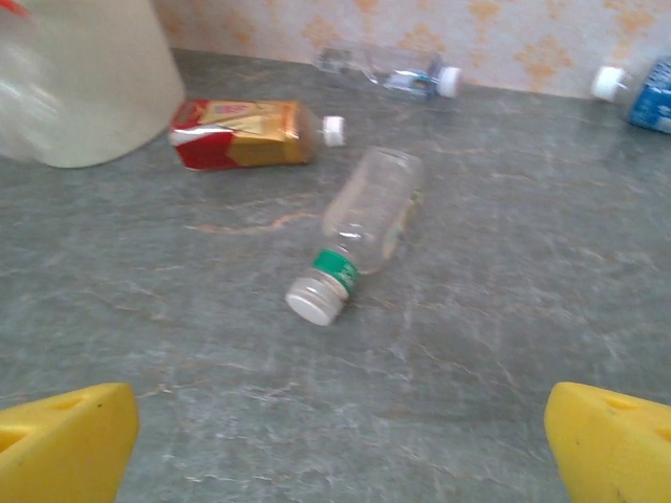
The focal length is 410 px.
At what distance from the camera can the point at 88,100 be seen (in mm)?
445

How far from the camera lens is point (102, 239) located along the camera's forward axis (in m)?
0.431

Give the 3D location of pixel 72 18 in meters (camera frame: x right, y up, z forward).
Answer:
(-0.254, 0.219, 0.386)

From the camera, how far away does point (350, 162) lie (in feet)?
1.472

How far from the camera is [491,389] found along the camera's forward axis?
28.7 cm

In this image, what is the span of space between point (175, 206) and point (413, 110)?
29.6cm

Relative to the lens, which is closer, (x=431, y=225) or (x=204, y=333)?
(x=204, y=333)

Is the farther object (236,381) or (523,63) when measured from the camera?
(523,63)

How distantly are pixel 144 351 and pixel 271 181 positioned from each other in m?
0.211

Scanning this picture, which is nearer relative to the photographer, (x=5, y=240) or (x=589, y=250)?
(x=589, y=250)

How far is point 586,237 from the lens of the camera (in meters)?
0.351

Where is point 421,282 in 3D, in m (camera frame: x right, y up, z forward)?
(0.070, -0.029, 0.347)

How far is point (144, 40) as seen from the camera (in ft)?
1.553

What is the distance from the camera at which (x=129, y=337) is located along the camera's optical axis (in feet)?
1.159

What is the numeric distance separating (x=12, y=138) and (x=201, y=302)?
34.2cm

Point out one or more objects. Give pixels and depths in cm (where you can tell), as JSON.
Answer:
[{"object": "bin wall", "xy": [84, 84], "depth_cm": 43.3}, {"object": "clear bottle", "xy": [367, 226]}]

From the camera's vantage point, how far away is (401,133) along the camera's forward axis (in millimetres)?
467

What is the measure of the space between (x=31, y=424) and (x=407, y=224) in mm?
340
